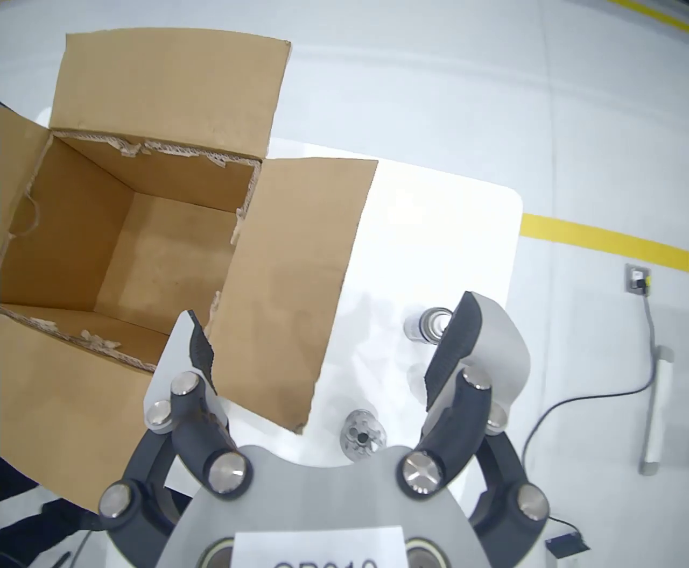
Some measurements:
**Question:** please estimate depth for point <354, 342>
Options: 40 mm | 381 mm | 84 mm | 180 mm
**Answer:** 381 mm

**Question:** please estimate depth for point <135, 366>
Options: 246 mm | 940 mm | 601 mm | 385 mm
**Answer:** 246 mm

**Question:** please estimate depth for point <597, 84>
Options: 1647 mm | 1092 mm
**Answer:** 1092 mm

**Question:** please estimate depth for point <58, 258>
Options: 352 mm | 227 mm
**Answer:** 352 mm

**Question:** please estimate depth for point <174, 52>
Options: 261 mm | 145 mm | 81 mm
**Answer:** 261 mm

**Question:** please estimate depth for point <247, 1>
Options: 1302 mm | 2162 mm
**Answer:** 1302 mm

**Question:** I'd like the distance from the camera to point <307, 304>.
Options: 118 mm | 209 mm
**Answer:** 209 mm

